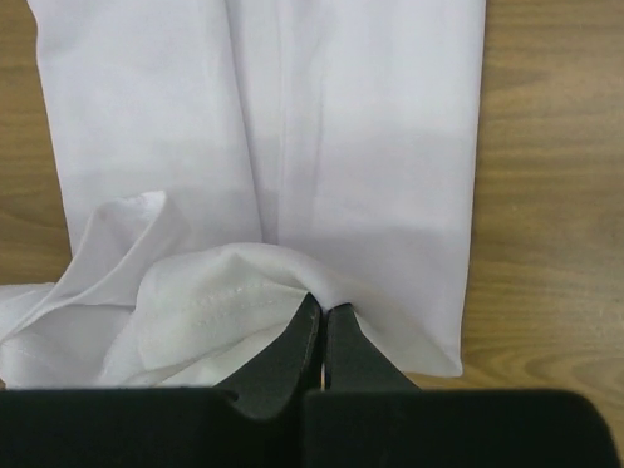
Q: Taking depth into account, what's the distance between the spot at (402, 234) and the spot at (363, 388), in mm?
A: 164 millimeters
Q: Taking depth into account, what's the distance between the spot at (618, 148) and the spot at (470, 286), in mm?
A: 88 millimeters
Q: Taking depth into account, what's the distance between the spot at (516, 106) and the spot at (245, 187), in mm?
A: 137 millimeters
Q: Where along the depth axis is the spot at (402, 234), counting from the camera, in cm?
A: 23.7 centimeters
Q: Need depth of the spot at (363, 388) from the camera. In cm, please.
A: 7.8 centimeters
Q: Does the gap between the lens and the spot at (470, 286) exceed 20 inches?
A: No
